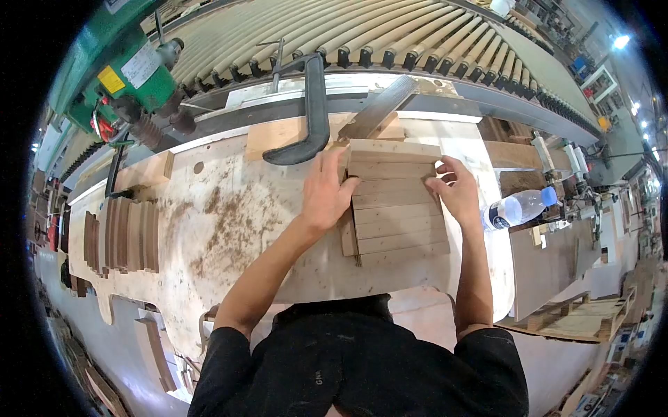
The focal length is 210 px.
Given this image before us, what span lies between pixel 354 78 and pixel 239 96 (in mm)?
364

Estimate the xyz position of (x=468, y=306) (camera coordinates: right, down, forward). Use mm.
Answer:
(219, 179, 339)

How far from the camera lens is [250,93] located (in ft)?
1.729

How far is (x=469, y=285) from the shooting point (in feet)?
1.125

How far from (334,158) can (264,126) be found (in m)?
0.238

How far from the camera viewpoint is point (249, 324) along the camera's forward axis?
29.9 cm

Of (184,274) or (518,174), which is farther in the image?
(518,174)

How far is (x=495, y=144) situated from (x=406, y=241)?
2.718 ft

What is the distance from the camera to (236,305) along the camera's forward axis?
0.933 ft

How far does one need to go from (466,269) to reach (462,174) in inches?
6.92

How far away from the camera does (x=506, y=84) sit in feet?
3.024

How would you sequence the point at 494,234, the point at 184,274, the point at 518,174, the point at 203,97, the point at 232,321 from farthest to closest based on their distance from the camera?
the point at 518,174 → the point at 203,97 → the point at 494,234 → the point at 184,274 → the point at 232,321

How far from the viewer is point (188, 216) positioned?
412 mm

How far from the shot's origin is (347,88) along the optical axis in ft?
1.580

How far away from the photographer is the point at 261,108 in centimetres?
45.4

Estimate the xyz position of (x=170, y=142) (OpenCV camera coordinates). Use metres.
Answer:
(-0.537, -0.210, 0.430)

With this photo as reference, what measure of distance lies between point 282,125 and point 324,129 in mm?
112

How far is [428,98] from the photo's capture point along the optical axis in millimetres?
496

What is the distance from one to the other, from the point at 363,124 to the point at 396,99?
14.0 centimetres

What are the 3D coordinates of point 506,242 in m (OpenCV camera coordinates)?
(0.404, 0.076, 0.459)

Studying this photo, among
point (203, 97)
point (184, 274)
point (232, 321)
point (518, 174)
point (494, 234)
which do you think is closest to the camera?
point (232, 321)

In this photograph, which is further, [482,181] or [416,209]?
[482,181]

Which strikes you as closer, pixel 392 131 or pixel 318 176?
pixel 318 176
